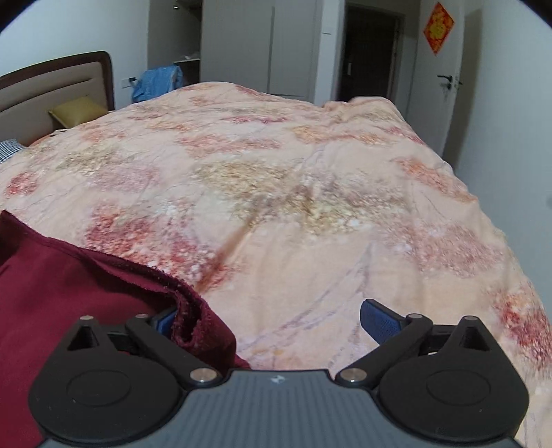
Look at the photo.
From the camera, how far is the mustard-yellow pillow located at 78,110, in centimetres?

115.8

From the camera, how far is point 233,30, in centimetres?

195.5

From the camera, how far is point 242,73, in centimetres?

223.8

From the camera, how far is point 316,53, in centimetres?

200.0

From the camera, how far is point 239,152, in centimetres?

48.3

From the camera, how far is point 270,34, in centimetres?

194.0

